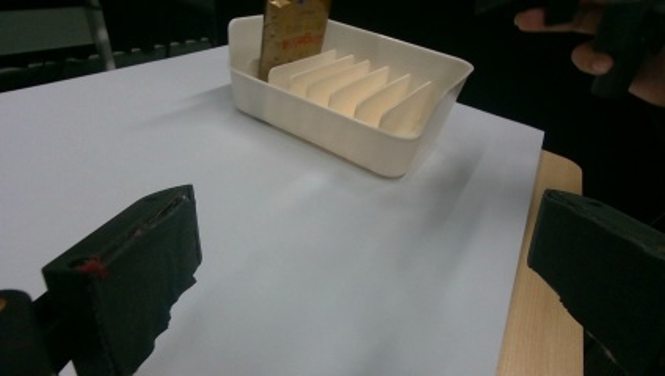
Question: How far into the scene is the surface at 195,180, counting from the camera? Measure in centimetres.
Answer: 28.4

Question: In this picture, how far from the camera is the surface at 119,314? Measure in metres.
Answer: 0.062

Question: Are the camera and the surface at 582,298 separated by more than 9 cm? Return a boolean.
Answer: False

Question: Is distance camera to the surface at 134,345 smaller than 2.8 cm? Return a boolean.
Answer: False

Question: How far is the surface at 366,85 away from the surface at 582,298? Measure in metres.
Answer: 0.318

